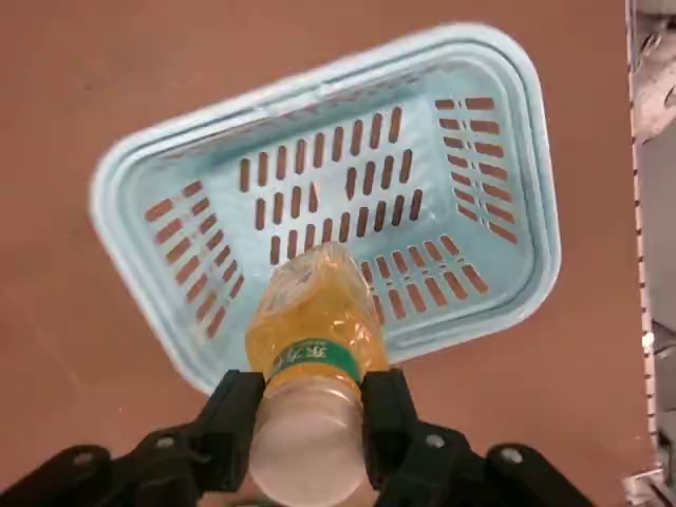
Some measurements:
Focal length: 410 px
So how far away from us is the blue basket located at <397, 222> in this picture? No need to be exact. Reply in plain English. Answer: Its depth is about 49 centimetres.
Okay, the point at <593, 471> versus the point at <112, 42>: which one's closer to the camera? Reply in plain English. Answer: Pretty sure it's the point at <112, 42>.
I'd like the distance from the camera to the point at <589, 335>. No need to be exact. Reply in plain English. Answer: About 56 centimetres.
The point at <148, 120> further away than the point at <450, 312>? True or false? Answer: True
Depth of the point at <327, 208> from the viewer? No need to be exact. Reply in plain English. Answer: Looks like 48 centimetres.
what depth is the point at <93, 25> at
No need to be exact. Reply in plain English. Answer: Its depth is about 40 centimetres.
